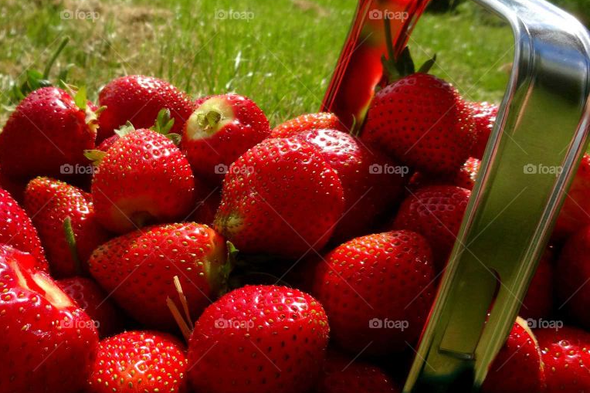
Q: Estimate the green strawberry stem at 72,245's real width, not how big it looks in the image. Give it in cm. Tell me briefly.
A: It's about 0.2 cm across.
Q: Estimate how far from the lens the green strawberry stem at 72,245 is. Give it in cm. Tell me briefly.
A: About 26.7 cm from the camera.
